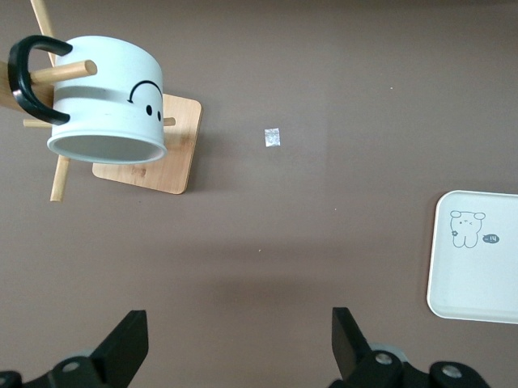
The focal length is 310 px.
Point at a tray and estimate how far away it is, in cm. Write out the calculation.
Location: (473, 267)
Edge pixels: (471, 319), (480, 193)
Apparent size = √((480 − 471)² + (319 − 193)²) = 126 px
Real size ≈ 21.8 cm
Distance from the camera = focal length × real size ÷ apparent size = 310 × 21.8 ÷ 126 = 53.6 cm
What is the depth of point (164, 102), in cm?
52.2
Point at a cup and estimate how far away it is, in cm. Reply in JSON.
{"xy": [105, 116], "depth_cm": 24.0}
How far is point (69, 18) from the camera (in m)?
0.53
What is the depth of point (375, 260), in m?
0.54
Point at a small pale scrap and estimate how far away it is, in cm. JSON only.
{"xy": [272, 137], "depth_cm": 53.0}
